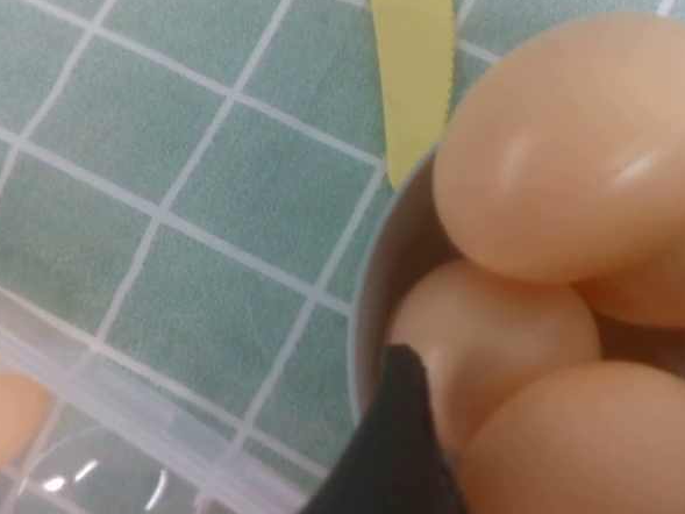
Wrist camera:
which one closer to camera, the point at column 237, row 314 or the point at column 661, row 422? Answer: point at column 661, row 422
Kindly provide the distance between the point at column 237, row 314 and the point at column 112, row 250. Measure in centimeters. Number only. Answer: 3.8
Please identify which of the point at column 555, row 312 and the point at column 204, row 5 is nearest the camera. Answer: point at column 555, row 312
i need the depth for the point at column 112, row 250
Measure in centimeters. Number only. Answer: 18.5
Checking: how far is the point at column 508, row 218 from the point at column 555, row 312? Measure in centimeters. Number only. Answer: 2.3
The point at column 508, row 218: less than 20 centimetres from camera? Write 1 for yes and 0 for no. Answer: 1
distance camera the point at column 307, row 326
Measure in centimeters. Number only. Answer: 17.6
